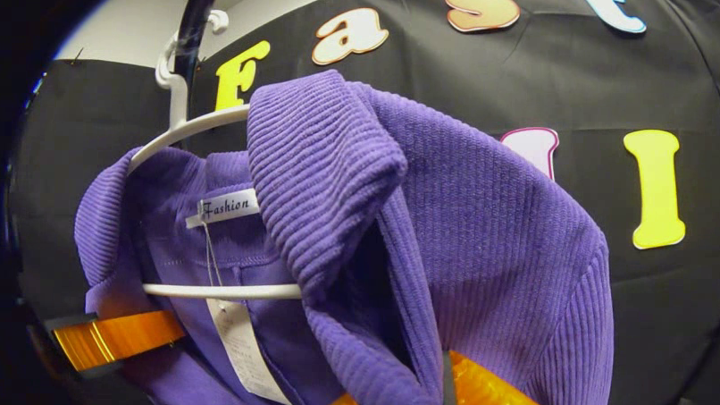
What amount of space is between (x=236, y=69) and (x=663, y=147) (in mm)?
1310

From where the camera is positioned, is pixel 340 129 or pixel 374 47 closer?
pixel 340 129

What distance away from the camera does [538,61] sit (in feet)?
1.56

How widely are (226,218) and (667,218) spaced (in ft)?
2.29

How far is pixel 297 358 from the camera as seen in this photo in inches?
5.24

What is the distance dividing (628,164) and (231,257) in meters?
0.64

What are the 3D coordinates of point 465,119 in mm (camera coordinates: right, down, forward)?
(213, -203, 545)

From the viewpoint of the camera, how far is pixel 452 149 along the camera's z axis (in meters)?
0.11

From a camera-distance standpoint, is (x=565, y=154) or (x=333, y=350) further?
(x=565, y=154)

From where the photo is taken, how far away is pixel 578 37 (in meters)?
0.42

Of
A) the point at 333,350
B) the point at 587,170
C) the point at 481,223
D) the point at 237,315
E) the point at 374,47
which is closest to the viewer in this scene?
the point at 333,350

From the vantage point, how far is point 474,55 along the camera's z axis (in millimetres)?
545

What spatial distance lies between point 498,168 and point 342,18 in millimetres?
915

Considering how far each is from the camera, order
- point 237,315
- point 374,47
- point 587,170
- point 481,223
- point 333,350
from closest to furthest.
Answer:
point 333,350 → point 481,223 → point 237,315 → point 587,170 → point 374,47

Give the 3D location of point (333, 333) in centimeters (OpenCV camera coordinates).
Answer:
(-1.1, 5.1, 8.9)

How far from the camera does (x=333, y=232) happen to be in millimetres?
79

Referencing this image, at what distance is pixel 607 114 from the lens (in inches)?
15.54

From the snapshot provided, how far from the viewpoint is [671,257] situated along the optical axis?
302 millimetres

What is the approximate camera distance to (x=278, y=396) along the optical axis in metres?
0.14

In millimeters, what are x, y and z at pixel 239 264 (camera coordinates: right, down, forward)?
(-67, 35, 141)

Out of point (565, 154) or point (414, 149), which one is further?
point (565, 154)

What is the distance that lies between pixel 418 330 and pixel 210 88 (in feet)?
4.00

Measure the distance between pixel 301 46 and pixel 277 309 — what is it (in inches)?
36.21
